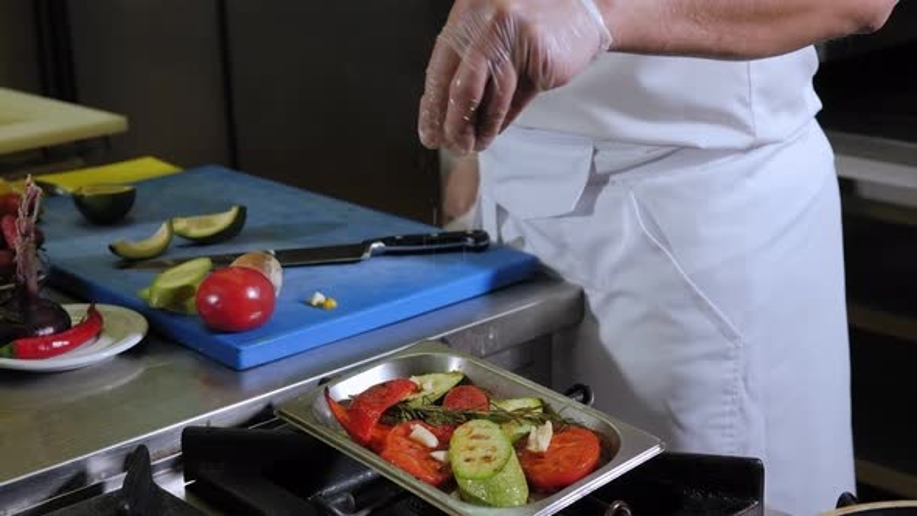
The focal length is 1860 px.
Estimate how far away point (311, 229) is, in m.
1.811
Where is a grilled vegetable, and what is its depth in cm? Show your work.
Position in the image: (561, 459)
Edge pixels: (527, 477), (597, 440)
Span in the image = √((597 - 527)² + (477 - 440)²) = 79 px
Physical span ≈ 5.5 cm
Depth = focal length · physical span / span in the image = 1860 · 5.5 / 79 = 129.5 cm
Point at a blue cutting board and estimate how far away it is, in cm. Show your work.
Position in the image: (274, 227)
Edge pixels: (45, 241), (535, 269)
Span in the image = √((535 - 45)² + (269 - 241)²) = 491 px
Physical span ≈ 44.3 cm
Depth = focal length · physical span / span in the image = 1860 · 44.3 / 491 = 167.8 cm
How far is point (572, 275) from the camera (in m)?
1.719
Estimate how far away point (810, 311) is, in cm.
173.9
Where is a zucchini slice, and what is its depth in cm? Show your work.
Position in the image: (498, 487)
Edge pixels: (460, 495), (526, 482)
Span in the image = √((526 - 460)² + (495 - 482)²) = 67 px
Physical span ≈ 4.5 cm
Depth = focal length · physical span / span in the image = 1860 · 4.5 / 67 = 124.9 cm
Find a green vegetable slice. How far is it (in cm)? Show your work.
Position in the image: (212, 226)
Edge pixels: (174, 230), (244, 219)
Span in the image = √((244 - 174)² + (230 - 219)²) = 71 px
Physical span ≈ 6.7 cm
Depth = focal length · physical span / span in the image = 1860 · 6.7 / 71 = 175.5 cm
